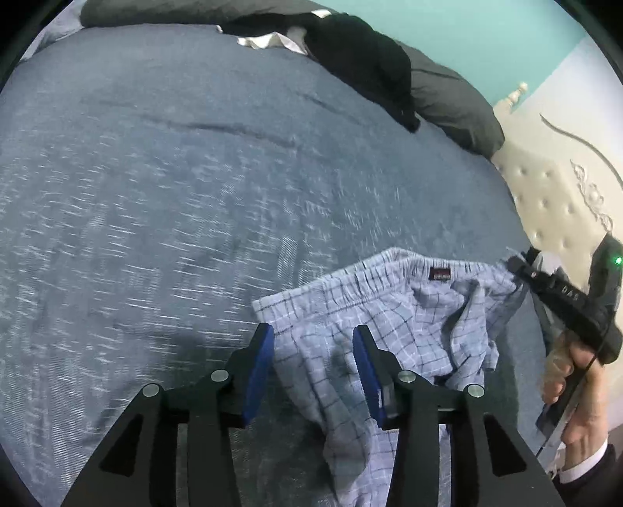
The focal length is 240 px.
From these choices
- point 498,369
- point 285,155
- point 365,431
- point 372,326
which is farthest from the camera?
point 498,369

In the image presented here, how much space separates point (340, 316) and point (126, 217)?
0.159m

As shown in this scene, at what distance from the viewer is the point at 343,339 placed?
148mm

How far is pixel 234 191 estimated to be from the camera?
0.170m

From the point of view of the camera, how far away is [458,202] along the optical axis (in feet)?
1.363

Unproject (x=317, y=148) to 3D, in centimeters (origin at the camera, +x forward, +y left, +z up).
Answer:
(25.2, -0.6, 13.5)

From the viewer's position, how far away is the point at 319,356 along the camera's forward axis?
0.439ft

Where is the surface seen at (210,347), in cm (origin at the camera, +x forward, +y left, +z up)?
(12.0, 5.7, -4.5)

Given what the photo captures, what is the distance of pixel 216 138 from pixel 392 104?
1.816 feet

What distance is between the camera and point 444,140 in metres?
0.659

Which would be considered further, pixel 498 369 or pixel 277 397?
pixel 498 369

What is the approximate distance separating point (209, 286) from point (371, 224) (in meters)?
0.162

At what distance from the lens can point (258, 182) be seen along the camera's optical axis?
0.185 metres

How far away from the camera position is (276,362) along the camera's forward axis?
0.130m

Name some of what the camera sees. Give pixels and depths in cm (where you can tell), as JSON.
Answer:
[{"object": "cream tufted headboard", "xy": [552, 194]}, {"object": "blue bedspread", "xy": [175, 194], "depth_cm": 14.4}]

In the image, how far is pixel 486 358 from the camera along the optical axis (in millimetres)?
190

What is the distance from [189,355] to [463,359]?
0.704ft

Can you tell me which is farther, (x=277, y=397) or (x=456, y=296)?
(x=456, y=296)
